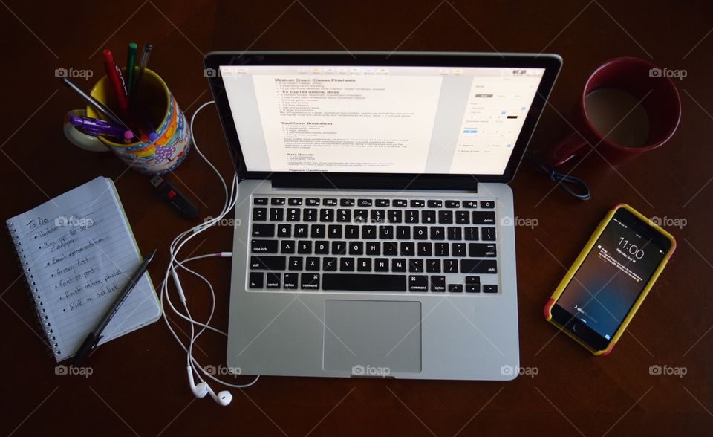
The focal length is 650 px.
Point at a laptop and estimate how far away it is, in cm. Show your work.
Location: (377, 209)
Opposite edges: (359, 375), (395, 54)
Apparent size = √((395 − 359)² + (375 − 54)²) = 323 px
Real size ≈ 32.1 cm
Distance from the camera = focal length × real size / apparent size = 650 × 32.1 / 323 = 64.6 cm
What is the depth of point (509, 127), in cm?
60.5
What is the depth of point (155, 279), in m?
0.673
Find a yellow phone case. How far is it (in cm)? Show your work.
Location: (582, 259)
Opposite edges: (570, 336), (648, 218)
Apparent size = √((648 − 570)² + (336 − 218)²) = 141 px
Real size ≈ 14.2 cm
Distance from the camera = focal length × real size / apparent size = 650 × 14.2 / 141 = 65.5 cm
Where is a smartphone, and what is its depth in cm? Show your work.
Location: (610, 279)
Opposite edges: (572, 337), (648, 220)
Apparent size = √((648 − 572)² + (337 − 220)²) = 140 px
Real size ≈ 14.1 cm
Distance from the camera = focal length × real size / apparent size = 650 × 14.1 / 140 = 65.5 cm
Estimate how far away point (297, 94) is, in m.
0.573
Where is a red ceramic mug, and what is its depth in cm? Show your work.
Location: (622, 112)
Opposite edges: (550, 163), (671, 79)
Apparent size = √((671 − 550)² + (163 − 79)²) = 147 px
Real size ≈ 14.7 cm
Distance from the camera = focal length × real size / apparent size = 650 × 14.7 / 147 = 65.0 cm
